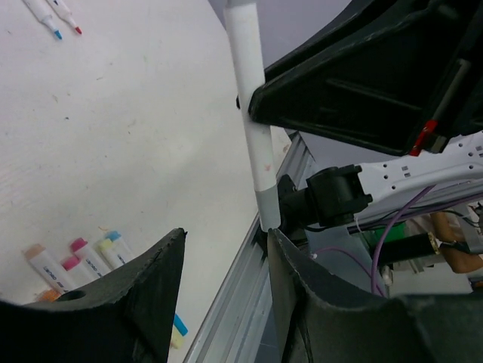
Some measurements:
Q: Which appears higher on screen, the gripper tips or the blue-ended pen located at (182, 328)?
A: the gripper tips
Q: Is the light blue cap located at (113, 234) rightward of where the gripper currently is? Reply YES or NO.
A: NO
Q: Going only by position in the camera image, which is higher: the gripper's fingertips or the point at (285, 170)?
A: the point at (285, 170)
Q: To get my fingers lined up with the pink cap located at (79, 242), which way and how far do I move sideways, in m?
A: left by 0.129
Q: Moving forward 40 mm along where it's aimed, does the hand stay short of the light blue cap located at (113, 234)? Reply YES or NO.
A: YES
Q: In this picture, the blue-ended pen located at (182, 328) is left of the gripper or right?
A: left
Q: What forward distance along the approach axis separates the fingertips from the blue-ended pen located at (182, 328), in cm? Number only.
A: 0.6
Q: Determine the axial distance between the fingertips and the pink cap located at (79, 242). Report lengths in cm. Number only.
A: 4.5
